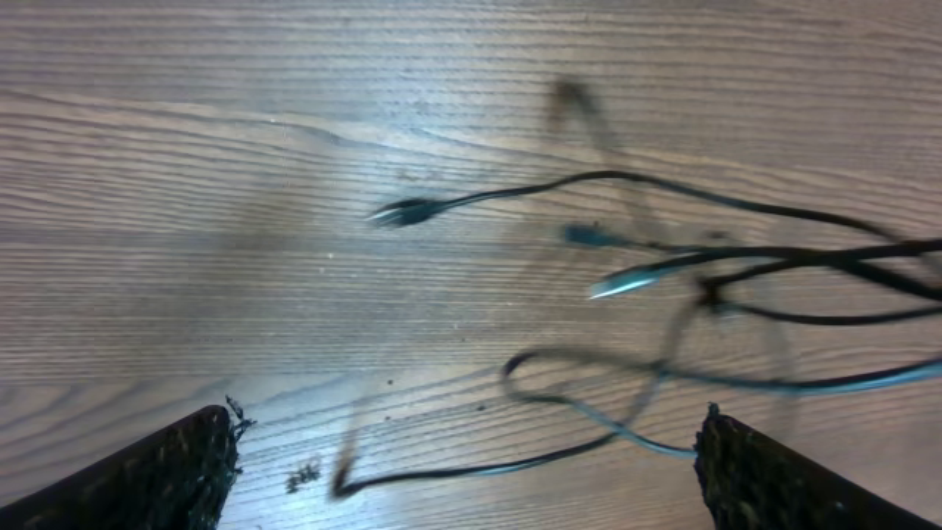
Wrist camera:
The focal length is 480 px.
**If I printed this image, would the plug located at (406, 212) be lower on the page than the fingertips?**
No

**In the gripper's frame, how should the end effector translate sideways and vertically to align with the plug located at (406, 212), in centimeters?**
Left by 4.3 centimeters and down by 3.5 centimeters

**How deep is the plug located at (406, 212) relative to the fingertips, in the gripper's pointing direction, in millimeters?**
~226 millimeters

